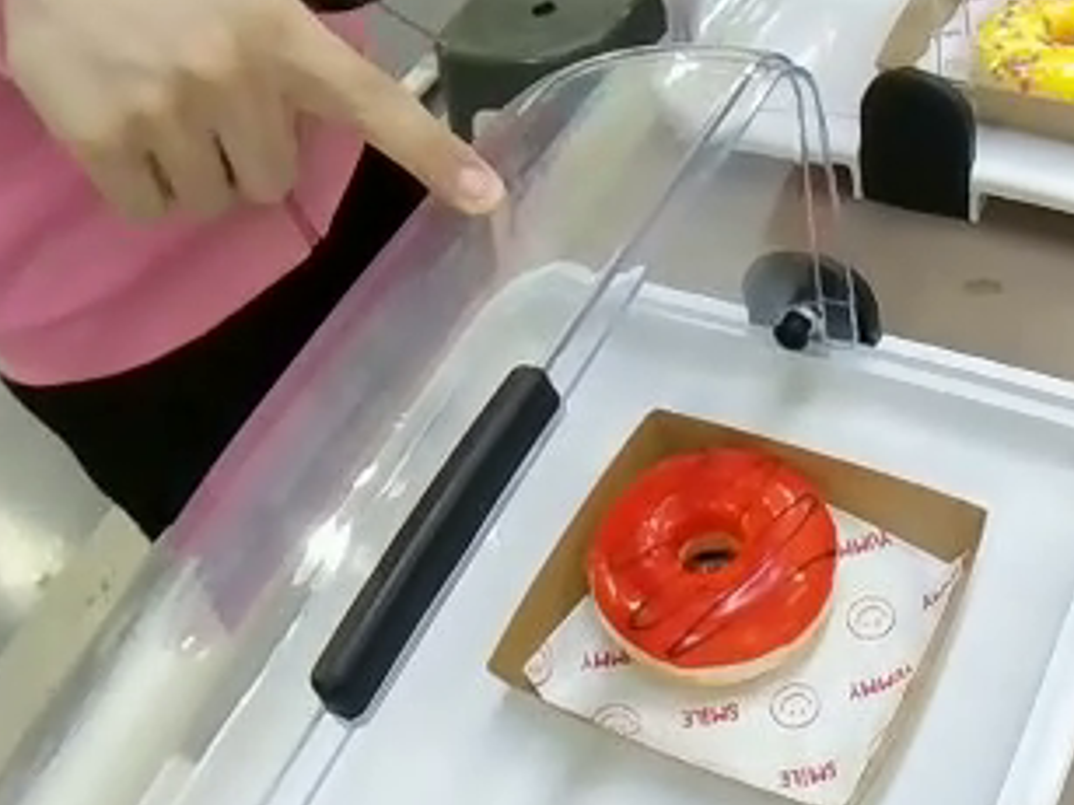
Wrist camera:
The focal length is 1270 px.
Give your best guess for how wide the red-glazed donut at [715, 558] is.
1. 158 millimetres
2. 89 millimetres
2.

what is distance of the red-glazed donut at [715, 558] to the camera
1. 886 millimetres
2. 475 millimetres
2.

